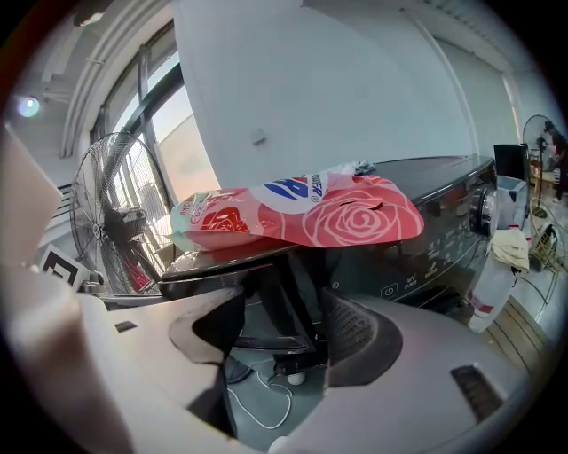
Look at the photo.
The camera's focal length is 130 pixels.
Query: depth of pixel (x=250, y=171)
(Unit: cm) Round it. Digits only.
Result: 81
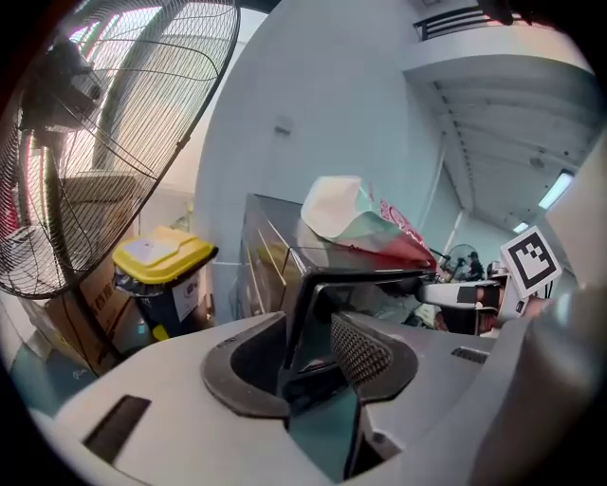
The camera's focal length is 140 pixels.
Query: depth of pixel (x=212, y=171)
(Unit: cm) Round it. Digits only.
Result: 58
